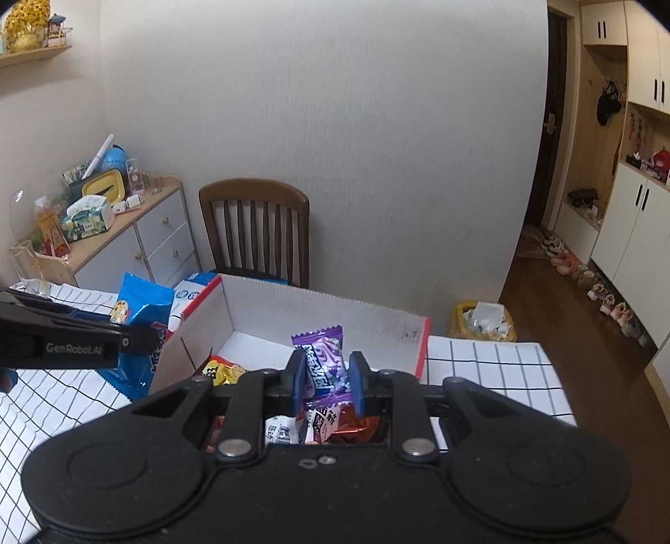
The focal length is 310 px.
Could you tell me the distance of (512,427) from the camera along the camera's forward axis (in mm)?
58

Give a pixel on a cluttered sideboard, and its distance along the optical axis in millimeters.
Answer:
[138,226], 844 millimeters

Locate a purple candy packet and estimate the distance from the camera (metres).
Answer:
[325, 360], 0.145 metres

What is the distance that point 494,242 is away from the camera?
1.05 meters

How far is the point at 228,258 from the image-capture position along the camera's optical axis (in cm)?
122.3

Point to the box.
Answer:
(318, 310)

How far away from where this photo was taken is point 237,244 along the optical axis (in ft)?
3.86

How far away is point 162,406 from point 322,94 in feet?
3.25

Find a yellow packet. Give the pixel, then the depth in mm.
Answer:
(222, 370), 339 mm

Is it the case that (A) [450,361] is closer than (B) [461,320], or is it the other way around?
(A) [450,361]

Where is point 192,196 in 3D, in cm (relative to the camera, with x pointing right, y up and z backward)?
(-52.8, 34.3, -109.5)

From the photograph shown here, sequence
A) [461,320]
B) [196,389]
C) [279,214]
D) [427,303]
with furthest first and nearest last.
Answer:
[427,303] > [461,320] > [279,214] > [196,389]

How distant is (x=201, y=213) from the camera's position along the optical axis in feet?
3.71

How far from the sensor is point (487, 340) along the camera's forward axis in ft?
3.47

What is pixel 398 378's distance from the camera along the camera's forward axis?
9.5cm

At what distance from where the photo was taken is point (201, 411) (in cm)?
7.5

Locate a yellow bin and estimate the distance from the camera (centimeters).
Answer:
(482, 320), 110.7 centimeters

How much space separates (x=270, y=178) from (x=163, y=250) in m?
0.46

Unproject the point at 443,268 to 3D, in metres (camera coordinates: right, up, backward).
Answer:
(0.446, 0.065, -1.154)

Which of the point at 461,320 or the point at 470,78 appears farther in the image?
the point at 461,320

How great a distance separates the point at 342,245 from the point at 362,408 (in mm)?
1074

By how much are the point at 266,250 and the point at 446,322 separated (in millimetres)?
829
